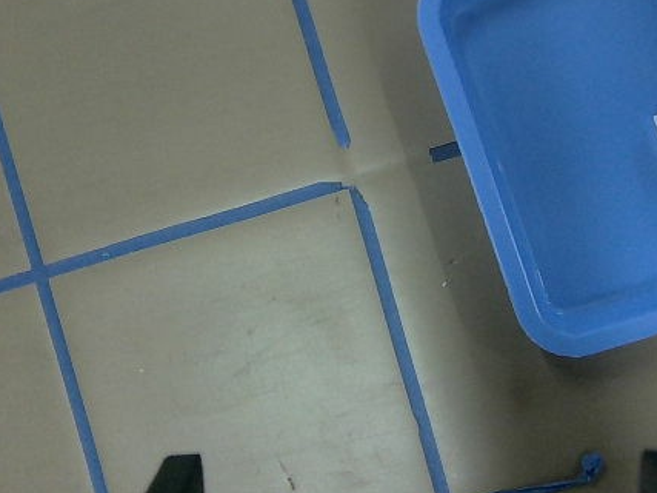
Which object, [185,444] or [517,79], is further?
[185,444]

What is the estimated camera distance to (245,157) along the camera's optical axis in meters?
0.510

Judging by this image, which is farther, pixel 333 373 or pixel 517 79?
pixel 333 373

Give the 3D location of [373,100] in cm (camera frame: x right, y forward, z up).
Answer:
(3.1, 49.2, 10.2)

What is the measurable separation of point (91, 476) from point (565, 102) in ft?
1.422

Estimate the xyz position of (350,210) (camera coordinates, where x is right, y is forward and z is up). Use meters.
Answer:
(0.015, 0.501, 0.026)

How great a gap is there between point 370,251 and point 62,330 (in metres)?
0.235

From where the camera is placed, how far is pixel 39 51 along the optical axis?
0.528 meters

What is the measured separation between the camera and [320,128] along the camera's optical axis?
500 millimetres

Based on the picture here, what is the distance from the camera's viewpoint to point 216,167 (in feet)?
1.686

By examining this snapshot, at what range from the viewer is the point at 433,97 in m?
0.485

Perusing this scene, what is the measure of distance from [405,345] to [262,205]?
0.464 feet

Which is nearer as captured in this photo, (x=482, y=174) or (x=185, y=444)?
(x=482, y=174)

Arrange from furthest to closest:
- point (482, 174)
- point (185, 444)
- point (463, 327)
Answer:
point (185, 444)
point (463, 327)
point (482, 174)

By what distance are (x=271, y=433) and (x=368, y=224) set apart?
0.166 m

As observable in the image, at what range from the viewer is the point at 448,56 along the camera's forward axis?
1.477 feet

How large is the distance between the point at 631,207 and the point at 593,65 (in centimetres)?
9.9

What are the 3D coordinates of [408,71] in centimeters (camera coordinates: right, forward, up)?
(5.5, 48.6, 12.1)

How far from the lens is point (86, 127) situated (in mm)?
527

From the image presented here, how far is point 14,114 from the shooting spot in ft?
1.754

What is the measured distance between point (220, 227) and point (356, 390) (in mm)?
151

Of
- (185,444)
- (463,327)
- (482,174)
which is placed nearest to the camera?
(482,174)

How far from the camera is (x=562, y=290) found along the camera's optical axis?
18.89 inches
